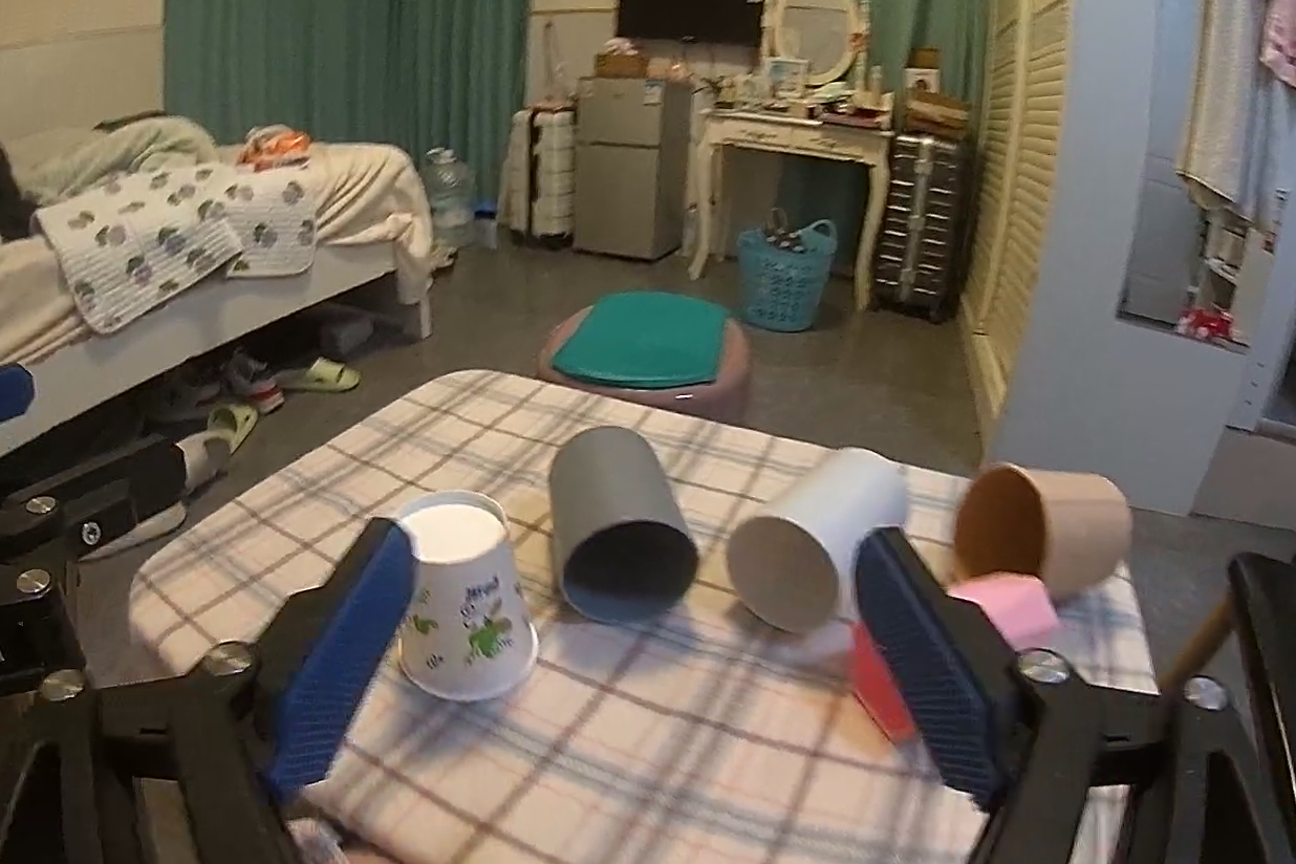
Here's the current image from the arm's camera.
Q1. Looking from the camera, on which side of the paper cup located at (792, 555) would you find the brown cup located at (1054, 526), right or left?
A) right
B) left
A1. A

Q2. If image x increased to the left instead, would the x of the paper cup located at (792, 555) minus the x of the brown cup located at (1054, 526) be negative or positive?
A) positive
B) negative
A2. A

